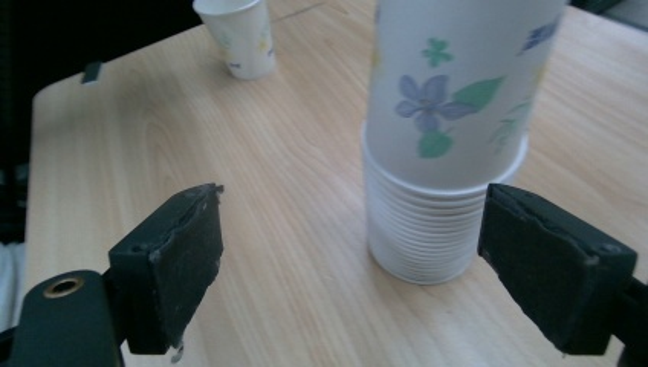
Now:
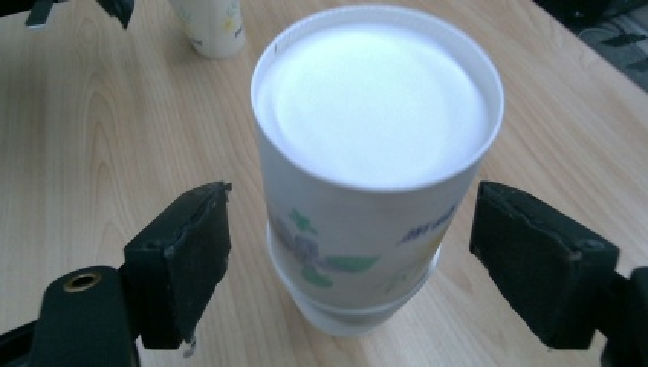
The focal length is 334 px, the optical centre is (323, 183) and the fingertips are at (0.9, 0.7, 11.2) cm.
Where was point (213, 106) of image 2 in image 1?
[258, 115]
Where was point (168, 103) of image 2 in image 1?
[217, 120]
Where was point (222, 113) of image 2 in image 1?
[268, 119]
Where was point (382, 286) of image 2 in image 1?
[496, 139]
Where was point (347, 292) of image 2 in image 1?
[464, 156]
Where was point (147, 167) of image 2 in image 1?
[209, 173]
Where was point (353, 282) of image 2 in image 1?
[473, 131]
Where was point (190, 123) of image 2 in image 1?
[240, 131]
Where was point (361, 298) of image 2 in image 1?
[474, 166]
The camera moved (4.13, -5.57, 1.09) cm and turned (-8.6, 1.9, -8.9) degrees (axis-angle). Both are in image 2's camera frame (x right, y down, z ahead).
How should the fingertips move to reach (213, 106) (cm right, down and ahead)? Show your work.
In image 1: (258, 115)
Lens distortion: small
Corrected for the turn = (258, 115) rotated by (8.6, -1.9, 8.9) degrees = (259, 49)
Disparity in y = 49 − 106 = -57 px
Pixels from centre = 49 − 183 = -134 px
Depth = (focal length × move down − pixels from centre × move ahead) ÷ disparity = (334 × (-5.57) − (-134) × 1.09) ÷ (-57) = (-1860.38 − (-146.06)) ÷ (-57) = -1714.32 ÷ (-57) = 30.1 cm
Right of the camera = (x − centre x) × depth ÷ focal length = (213 − 323) × 30.1 ÷ 334 = -9.9 cm
Down from the camera = (y − centre y) × depth ÷ focal length = (106 − 183) × 30.1 ÷ 334 = -6.9 cm
Offset = (right, down, depth) − fingertips = (-9.9, -6.9, 30.1) − (0.9, 0.7, 11.2) = (-10.8, -7.6, 18.9) cm
Between the fingers? no
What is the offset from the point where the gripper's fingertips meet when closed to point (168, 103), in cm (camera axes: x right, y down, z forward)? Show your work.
In image 1: (217, 120)
Lens distortion: small
Corrected for the turn = (217, 120) rotated by (8.6, -1.9, 8.9) degrees = (215, 48)
Disparity in y = 48 − 103 = -55 px
Pixels from centre = 48 − 183 = -135 px
Depth = (focal length × move down − pixels from centre × move ahead) ÷ disparity = (334 × (-5.57) − (-135) × 1.09) ÷ (-55) = (-1860.38 − (-147.15)) ÷ (-55) = -1713.23 ÷ (-55) = 31.1 cm
Right of the camera = (x − centre x) × depth ÷ focal length = (168 − 323) × 31.1 ÷ 334 = -14.4 cm
Down from the camera = (y − centre y) × depth ÷ focal length = (103 − 183) × 31.1 ÷ 334 = -7.4 cm
Offset = (right, down, depth) − fingertips = (-14.4, -7.4, 31.1) − (0.9, 0.7, 11.2) = (-15.3, -8.1, 19.9) cm
Between the fingers? no
